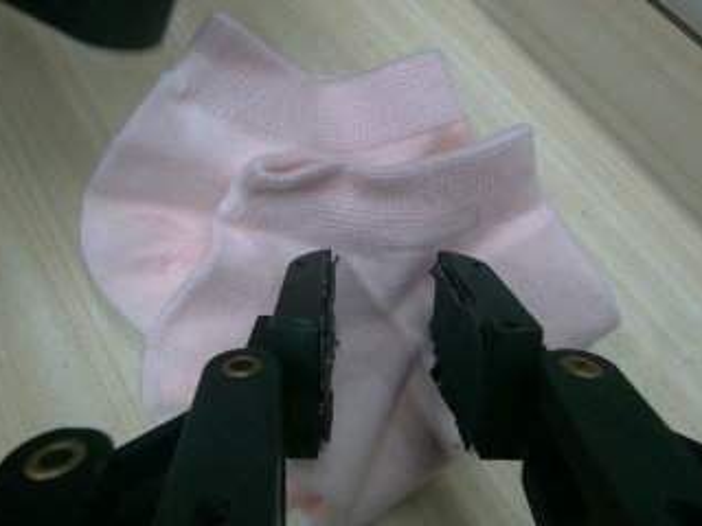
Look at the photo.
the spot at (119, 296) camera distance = 0.12m
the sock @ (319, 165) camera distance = 0.09m
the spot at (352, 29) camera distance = 0.14m
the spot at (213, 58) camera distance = 0.10m
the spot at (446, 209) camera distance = 0.10m
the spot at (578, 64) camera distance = 0.14m
